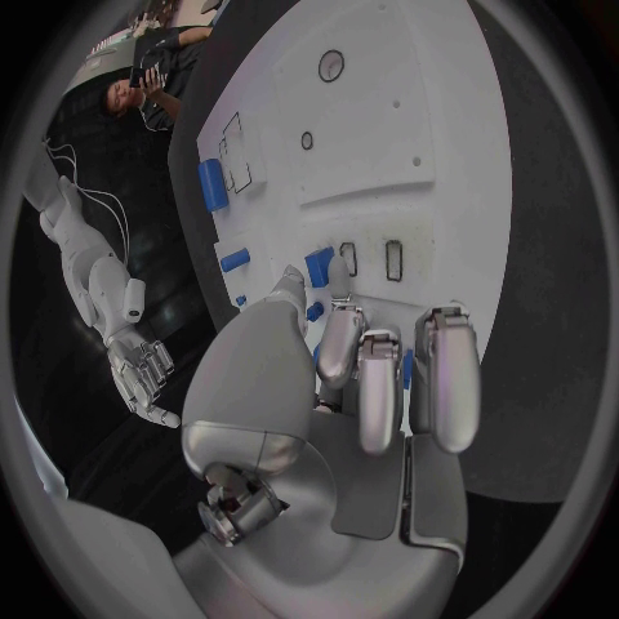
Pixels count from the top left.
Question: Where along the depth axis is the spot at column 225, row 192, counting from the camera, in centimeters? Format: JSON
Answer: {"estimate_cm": 19.4}

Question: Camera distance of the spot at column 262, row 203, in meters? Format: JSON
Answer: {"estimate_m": 0.169}

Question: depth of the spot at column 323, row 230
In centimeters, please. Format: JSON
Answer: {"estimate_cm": 13.1}

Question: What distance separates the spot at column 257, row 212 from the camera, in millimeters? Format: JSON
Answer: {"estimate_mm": 178}

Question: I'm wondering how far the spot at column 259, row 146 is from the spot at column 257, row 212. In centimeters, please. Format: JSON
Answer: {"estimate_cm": 5.7}

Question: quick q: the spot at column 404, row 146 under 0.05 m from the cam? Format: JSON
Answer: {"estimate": false}

